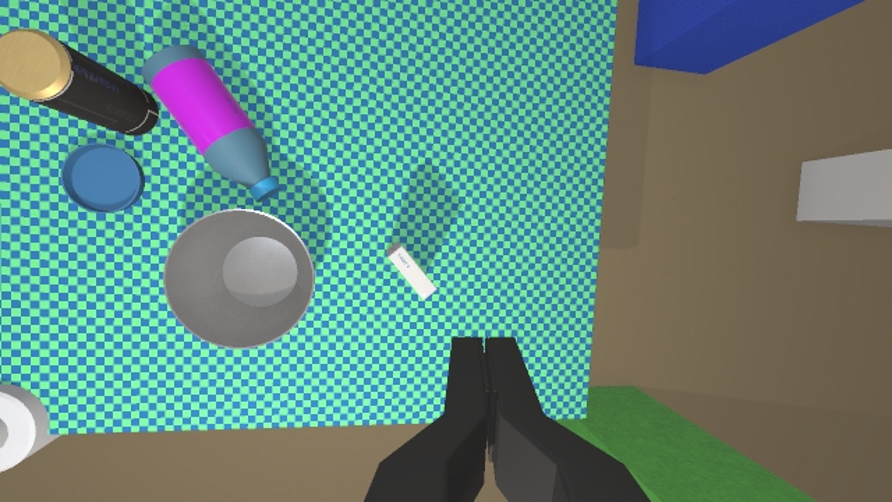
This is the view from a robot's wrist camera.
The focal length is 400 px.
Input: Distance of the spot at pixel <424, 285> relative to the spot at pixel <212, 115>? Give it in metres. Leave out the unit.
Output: 0.27
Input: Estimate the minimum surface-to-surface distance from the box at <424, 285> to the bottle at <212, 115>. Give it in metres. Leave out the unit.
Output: 0.13
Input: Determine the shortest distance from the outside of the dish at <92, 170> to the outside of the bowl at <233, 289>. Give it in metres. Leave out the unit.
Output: 0.09
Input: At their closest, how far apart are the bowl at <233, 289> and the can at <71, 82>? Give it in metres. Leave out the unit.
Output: 0.12
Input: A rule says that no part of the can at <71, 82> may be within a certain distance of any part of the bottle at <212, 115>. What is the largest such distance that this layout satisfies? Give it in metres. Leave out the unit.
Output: 0.01
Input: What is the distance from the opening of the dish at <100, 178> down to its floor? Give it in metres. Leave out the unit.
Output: 0.01
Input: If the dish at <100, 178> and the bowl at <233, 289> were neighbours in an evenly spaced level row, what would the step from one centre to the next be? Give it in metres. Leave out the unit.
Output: 0.18
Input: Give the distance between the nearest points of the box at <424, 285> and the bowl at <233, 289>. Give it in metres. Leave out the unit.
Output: 0.08
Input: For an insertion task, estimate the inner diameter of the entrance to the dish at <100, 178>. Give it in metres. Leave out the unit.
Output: 0.07
